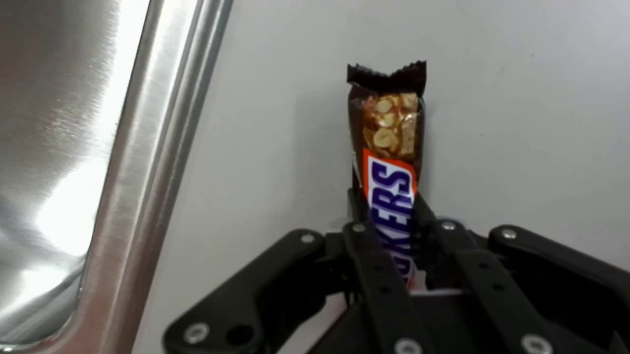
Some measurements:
Which one is more distant from the lens: the spot at pixel (499, 141) or the spot at pixel (373, 211)? -> Farther: the spot at pixel (499, 141)
I'd like the distance from the camera to the brown packet at pixel (392, 123). Give it in centimetres. Roughly is fine. -> Roughly 14 centimeters from the viewpoint.
Ranking the spot at pixel (368, 191) and the spot at pixel (483, 172) by distance from the camera, which comes out farther? -> The spot at pixel (483, 172).
What's the depth to the spot at pixel (144, 132)? Give it in centimetres. Roughly is fine. -> Approximately 17 centimeters.
Range to the spot at pixel (526, 31)? Give it in centimetres. Roughly is fine. -> 16 centimeters, roughly.
How far apart are the spot at pixel (483, 172) and the brown packet at pixel (392, 123) in real space, point to point? Give it in centimetres. Roughly is fine. -> About 7 centimeters apart.
How far do you reckon the spot at pixel (499, 141) is from the spot at pixel (368, 191)? Give it in centimetres. Roughly is fine. -> About 8 centimeters apart.
